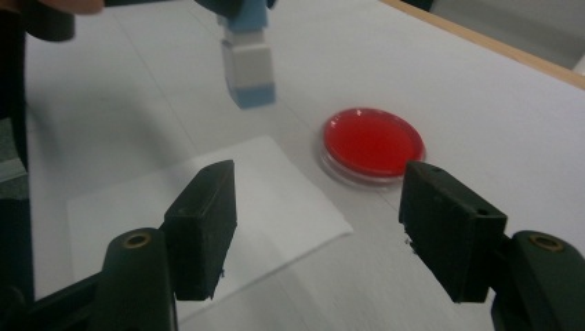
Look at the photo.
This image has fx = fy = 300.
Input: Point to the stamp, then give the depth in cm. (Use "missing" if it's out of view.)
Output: (246, 58), 11 centimetres
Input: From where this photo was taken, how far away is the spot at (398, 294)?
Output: 16 centimetres
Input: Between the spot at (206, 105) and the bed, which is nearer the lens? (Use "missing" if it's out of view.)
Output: missing
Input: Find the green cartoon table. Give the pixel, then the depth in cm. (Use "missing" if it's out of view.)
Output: missing
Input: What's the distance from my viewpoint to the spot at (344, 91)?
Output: 30 centimetres
